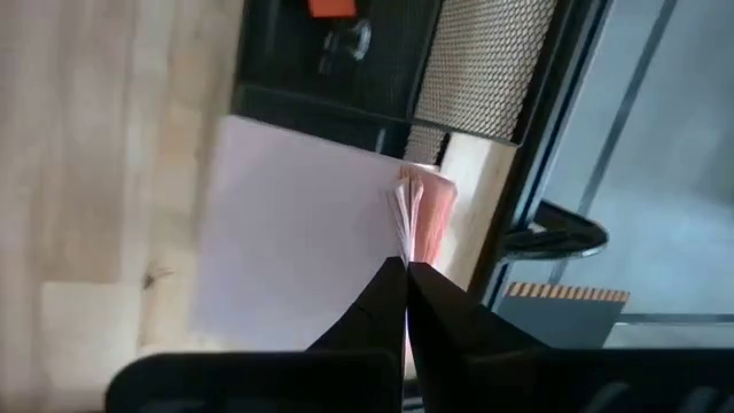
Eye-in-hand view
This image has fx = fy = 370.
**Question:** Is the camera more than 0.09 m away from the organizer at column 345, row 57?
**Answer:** Yes

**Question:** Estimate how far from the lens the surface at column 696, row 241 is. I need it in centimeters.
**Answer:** 196.6 cm

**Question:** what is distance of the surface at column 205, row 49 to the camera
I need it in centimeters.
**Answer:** 18.0 cm

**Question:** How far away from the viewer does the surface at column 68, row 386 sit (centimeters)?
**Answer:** 21.3 cm

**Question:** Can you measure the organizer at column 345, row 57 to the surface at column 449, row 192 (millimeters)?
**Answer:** 113 mm

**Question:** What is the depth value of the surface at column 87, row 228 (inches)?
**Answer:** 7.4 in

